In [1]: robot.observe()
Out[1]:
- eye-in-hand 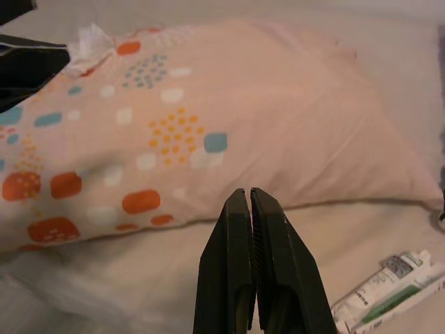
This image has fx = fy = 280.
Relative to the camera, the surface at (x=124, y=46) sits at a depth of 14.1 in.
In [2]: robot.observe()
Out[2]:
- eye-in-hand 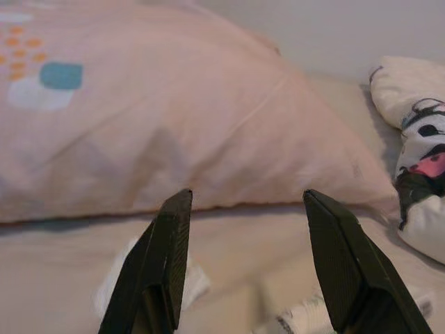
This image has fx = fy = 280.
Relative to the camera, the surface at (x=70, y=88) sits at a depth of 7.3 in.
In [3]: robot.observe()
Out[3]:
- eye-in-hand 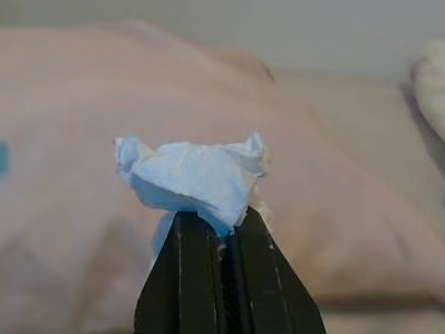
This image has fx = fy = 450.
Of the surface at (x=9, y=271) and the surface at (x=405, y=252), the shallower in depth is the surface at (x=9, y=271).
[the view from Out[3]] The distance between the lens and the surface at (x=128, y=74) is 11.0 in.
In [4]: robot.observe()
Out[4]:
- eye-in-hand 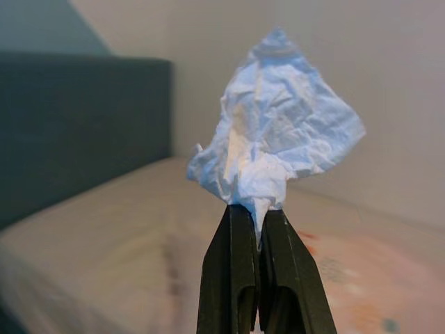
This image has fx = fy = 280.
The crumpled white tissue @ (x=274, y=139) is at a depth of 4.7 in.
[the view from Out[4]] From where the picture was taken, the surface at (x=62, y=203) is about 32.7 in away.
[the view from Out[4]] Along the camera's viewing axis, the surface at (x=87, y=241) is 29.1 in out.
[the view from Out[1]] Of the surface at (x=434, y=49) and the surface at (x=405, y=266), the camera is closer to the surface at (x=405, y=266).
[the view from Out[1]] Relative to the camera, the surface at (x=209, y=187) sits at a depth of 11.5 in.
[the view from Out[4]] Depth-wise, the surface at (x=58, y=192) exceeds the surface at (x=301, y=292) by 30.9 in.
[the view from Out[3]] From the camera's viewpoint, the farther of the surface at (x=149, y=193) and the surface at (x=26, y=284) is the surface at (x=26, y=284).
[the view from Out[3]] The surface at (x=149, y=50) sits 12.3 in from the camera.
